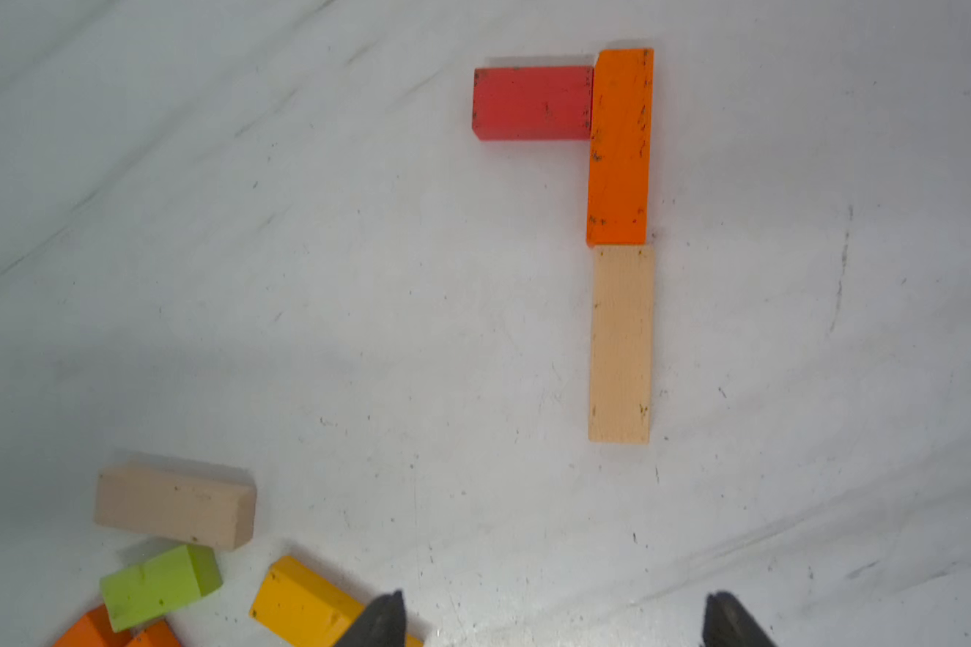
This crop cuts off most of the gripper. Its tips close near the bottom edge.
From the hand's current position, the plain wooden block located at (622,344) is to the right.
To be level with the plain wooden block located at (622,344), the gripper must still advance 149 millimetres.
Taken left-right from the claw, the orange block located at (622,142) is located 31 millimetres right.
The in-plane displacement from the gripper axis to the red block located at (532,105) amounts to 14 millimetres left and 75 millimetres up.
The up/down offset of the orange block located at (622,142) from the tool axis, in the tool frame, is 61 millimetres up.
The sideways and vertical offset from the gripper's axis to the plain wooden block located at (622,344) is 31 millimetres right and 20 millimetres down.
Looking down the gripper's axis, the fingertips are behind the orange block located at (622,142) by 192 millimetres.
